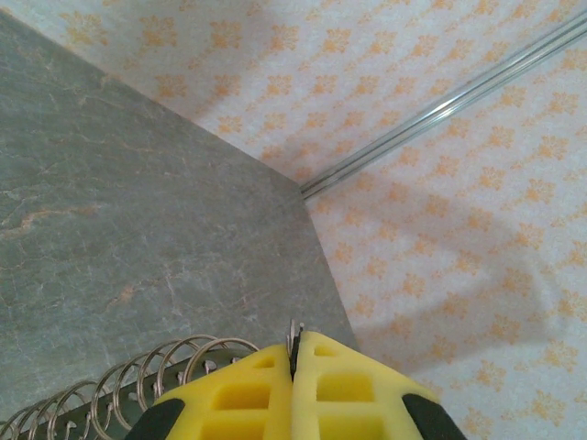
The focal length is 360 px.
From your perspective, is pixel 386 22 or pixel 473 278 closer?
pixel 386 22

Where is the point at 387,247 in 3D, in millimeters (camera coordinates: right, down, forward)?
(234, 62, 856)

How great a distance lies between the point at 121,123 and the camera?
49.8 cm

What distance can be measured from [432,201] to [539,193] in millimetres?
205

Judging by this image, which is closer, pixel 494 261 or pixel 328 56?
pixel 328 56

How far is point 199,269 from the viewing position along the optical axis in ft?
1.60

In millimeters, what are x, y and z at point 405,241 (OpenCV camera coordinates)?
(271, 48, 836)

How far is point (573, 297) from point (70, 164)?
0.83 meters

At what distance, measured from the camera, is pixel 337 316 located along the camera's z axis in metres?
0.78

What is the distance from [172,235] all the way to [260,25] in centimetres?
34.0

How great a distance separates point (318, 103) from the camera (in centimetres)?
72.9

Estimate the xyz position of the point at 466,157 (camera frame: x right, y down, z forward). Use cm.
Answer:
(39.7, -14.3, 80.2)

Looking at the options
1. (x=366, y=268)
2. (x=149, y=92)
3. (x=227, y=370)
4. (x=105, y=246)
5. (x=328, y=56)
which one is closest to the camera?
(x=227, y=370)

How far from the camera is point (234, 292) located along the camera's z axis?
0.53 m

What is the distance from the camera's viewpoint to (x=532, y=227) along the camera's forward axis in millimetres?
707

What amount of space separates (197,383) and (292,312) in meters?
0.58

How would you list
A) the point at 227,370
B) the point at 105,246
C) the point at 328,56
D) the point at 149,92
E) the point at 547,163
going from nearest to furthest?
the point at 227,370 < the point at 105,246 < the point at 149,92 < the point at 328,56 < the point at 547,163

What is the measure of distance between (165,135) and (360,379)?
0.57 m

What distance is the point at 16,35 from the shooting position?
419 mm

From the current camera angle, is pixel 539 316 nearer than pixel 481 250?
Yes

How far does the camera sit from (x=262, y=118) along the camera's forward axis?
719mm

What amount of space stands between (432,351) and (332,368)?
30.79 inches

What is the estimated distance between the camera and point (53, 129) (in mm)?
398
